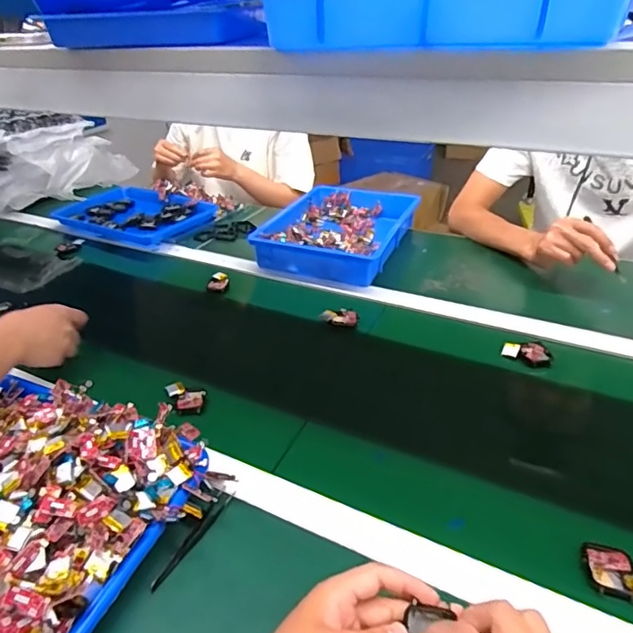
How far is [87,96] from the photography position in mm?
436

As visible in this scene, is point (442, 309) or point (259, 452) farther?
point (442, 309)

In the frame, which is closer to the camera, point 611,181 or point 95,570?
point 95,570

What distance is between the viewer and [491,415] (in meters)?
1.253

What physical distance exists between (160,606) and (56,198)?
3.554ft

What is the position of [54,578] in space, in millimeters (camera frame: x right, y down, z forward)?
(-200, 197, 396)

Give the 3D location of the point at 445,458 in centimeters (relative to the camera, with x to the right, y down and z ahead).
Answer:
(28.9, 32.3, 128.0)

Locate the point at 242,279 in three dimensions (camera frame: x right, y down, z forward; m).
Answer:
(-0.154, -0.078, 1.051)

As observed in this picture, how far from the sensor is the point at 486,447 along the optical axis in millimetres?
1250

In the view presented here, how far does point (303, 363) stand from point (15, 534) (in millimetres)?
955

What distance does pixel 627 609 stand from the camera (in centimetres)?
47.1

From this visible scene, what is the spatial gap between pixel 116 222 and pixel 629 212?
40.10 inches

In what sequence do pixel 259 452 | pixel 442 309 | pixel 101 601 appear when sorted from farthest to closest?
1. pixel 442 309
2. pixel 259 452
3. pixel 101 601

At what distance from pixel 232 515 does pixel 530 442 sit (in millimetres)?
867

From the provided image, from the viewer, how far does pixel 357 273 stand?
913 millimetres

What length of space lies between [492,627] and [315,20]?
0.386 meters

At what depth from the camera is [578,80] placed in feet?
0.945

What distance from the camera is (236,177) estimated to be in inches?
48.04

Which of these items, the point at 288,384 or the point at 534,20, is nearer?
the point at 534,20

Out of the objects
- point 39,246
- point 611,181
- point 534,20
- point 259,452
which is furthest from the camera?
point 39,246

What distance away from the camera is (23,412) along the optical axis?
1.801ft

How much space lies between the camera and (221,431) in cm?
60.3

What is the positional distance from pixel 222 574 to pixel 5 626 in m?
0.184
